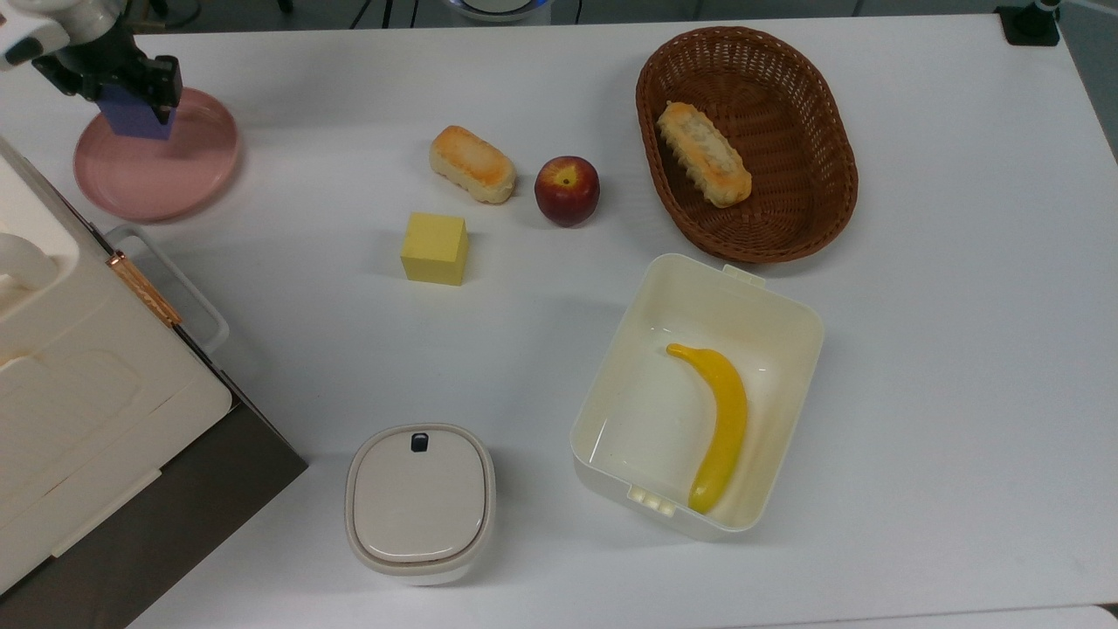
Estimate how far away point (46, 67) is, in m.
0.802
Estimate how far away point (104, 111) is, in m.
0.879
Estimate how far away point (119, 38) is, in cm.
75.7
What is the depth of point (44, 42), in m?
0.699
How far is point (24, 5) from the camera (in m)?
0.670
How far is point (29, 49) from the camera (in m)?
0.697
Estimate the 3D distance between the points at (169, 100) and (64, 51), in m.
0.121
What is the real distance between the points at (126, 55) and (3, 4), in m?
0.110
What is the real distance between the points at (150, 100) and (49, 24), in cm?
16.7
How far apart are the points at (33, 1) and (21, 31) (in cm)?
3.4
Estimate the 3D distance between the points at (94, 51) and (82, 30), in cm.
3.8
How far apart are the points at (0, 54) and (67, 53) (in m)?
0.065
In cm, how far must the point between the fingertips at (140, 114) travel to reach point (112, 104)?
2.9
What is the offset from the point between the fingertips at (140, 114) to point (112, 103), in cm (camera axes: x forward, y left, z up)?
-1.0, 2.6, 0.9
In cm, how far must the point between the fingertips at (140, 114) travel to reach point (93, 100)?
5.2
